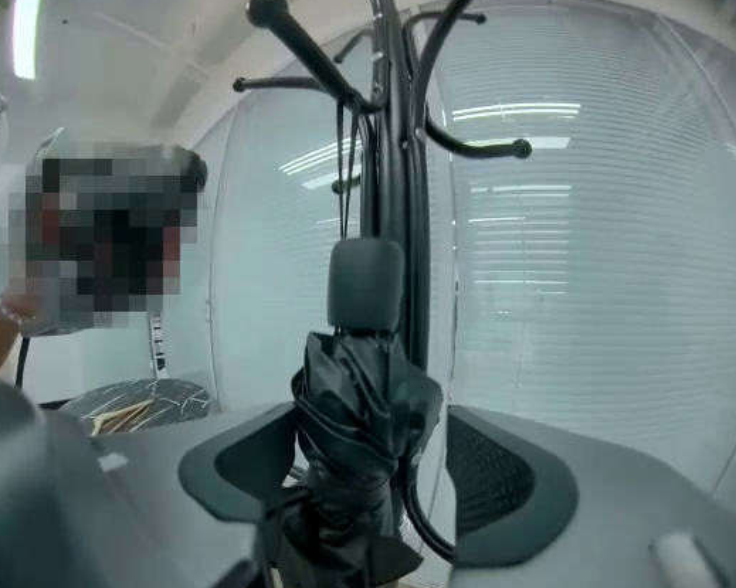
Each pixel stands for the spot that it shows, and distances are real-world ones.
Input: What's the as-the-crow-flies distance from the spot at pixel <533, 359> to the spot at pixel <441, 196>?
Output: 45.8 cm
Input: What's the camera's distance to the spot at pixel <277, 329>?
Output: 74.9 cm
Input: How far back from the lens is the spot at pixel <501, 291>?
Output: 45.1 cm
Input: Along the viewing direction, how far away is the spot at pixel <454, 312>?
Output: 49.7 cm
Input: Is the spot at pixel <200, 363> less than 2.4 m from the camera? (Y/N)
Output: Y
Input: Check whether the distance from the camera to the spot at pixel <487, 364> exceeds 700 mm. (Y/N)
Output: N
